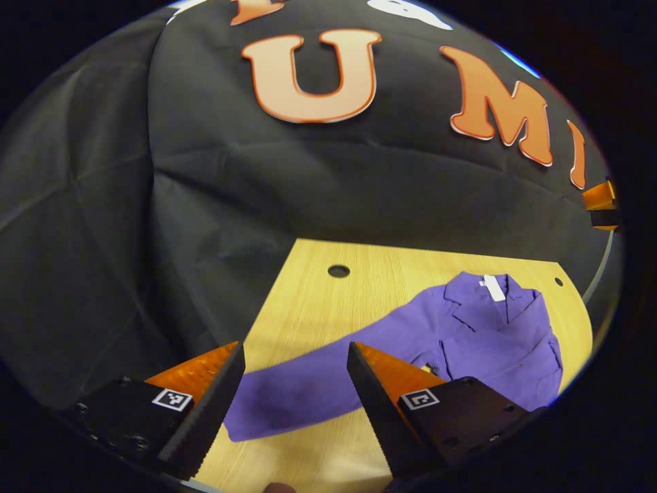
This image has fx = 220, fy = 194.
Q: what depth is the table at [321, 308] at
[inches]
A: I'd estimate 17 inches.
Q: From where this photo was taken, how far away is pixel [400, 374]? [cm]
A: Its depth is about 9 centimetres.
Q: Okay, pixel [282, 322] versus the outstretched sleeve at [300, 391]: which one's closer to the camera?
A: Should be the outstretched sleeve at [300, 391].
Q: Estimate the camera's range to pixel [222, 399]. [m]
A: It's roughly 0.07 metres from the lens.
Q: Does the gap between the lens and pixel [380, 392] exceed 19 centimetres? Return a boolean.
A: False
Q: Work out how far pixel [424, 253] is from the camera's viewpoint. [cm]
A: 60 centimetres.
